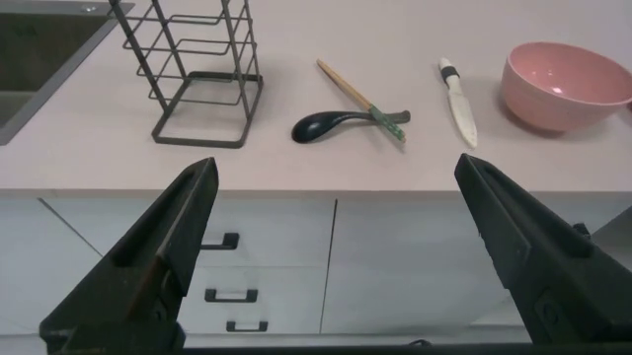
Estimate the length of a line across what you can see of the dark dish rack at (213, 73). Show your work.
True size ≈ 18.9 cm
Edge pixels: (136, 73), (259, 73)
Apparent size = 259 − 136 = 123 px
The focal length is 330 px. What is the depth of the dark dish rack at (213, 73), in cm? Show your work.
Distance from the camera = focal length × true size / apparent size = 330 × 18.9 / 123 = 50.7 cm
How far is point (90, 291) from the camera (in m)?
0.071
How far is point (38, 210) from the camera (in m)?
0.394
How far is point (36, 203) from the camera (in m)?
0.382
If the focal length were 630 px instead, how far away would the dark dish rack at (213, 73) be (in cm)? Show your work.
Distance from the camera = focal length × true size / apparent size = 630 × 18.9 / 123 = 96.8 cm
